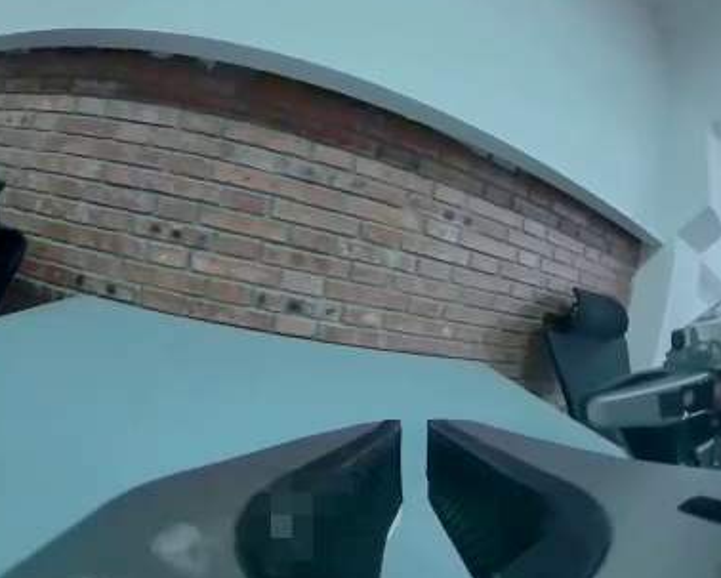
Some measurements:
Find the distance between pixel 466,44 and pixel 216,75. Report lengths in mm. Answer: 706 mm
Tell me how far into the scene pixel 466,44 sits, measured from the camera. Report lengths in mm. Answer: 639 mm
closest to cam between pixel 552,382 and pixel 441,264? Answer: pixel 441,264
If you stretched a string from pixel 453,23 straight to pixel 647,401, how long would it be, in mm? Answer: 984 mm
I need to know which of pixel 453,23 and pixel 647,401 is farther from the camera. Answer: pixel 453,23
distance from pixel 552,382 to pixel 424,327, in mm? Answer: 668 mm
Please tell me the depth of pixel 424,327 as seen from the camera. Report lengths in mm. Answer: 864 mm
